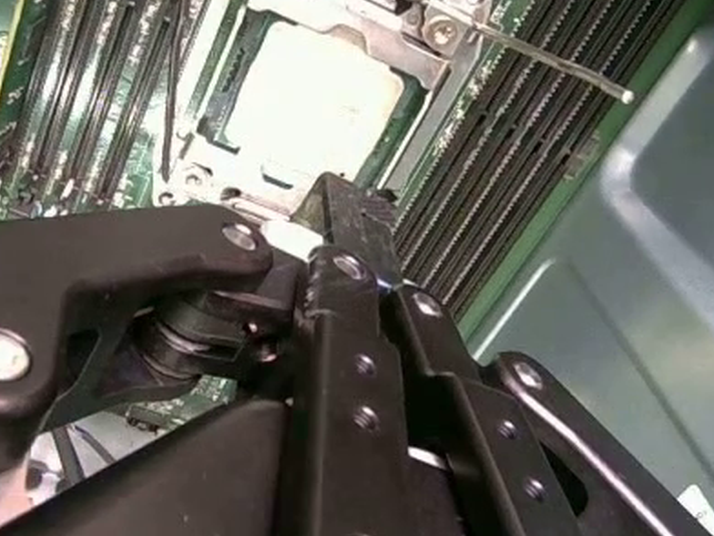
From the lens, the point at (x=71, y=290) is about 0.081 m away.
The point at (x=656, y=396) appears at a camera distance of 0.182 m.
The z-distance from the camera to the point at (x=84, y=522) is 0.060 m.
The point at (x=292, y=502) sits 0.070 m from the camera.
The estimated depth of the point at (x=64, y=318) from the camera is 0.077 m.
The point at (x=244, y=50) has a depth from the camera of 0.197 m.
